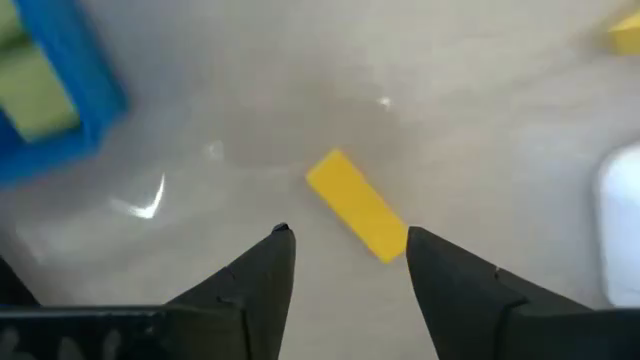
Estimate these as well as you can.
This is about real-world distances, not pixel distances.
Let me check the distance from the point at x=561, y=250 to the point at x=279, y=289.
0.231 meters.
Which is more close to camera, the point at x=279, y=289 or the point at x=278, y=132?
The point at x=279, y=289.
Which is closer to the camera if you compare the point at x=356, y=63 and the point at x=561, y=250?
The point at x=356, y=63.
